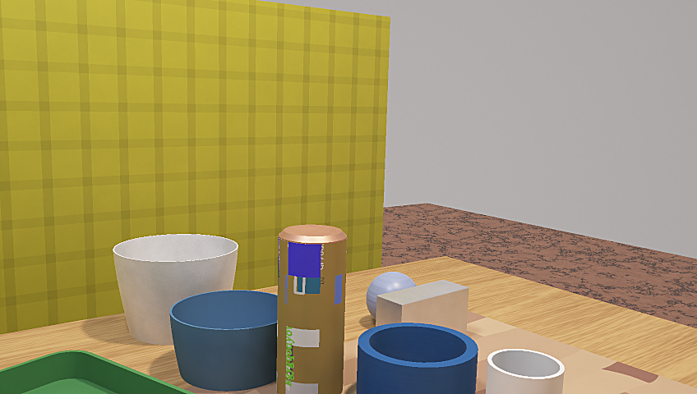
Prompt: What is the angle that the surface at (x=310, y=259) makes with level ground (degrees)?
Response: 90

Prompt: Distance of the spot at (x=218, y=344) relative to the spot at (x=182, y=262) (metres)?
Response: 0.113

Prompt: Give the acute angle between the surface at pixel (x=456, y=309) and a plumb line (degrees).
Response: 0

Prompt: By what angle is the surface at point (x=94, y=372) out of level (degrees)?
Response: 90

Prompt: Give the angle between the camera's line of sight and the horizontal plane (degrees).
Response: 9

